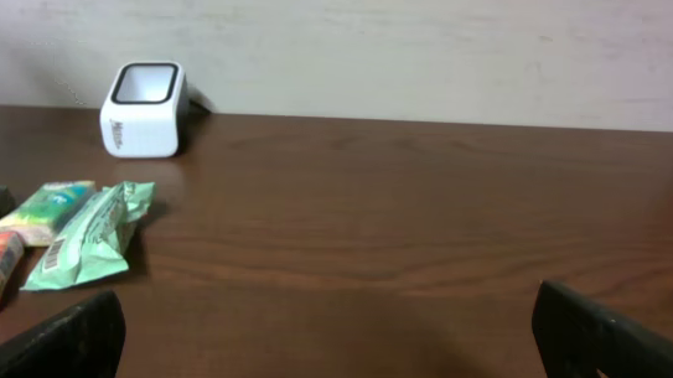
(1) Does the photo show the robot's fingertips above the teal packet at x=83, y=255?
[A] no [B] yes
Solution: [A]
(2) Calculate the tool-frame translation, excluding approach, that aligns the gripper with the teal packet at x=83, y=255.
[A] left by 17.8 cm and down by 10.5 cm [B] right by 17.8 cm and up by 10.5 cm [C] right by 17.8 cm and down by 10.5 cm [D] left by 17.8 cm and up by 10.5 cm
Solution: [A]
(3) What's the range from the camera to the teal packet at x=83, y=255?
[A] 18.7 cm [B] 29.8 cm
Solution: [B]
